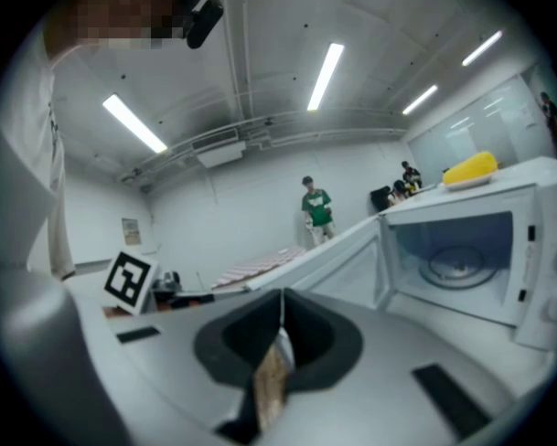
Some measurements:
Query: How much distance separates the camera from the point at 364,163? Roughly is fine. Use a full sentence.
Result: The point at 364,163 is at a depth of 3.4 m.
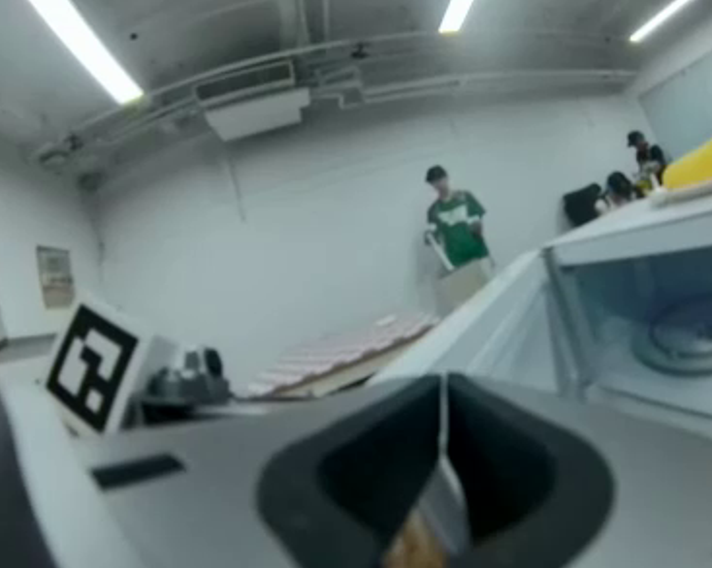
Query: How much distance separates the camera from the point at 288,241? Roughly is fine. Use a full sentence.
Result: The point at 288,241 is at a depth of 3.1 m.
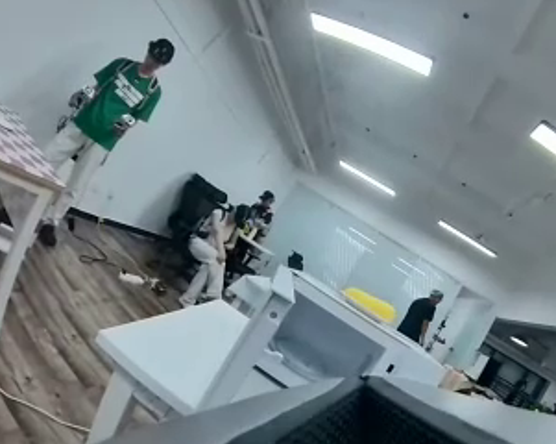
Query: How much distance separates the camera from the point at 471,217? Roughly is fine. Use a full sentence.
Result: The point at 471,217 is at a depth of 4.8 m.
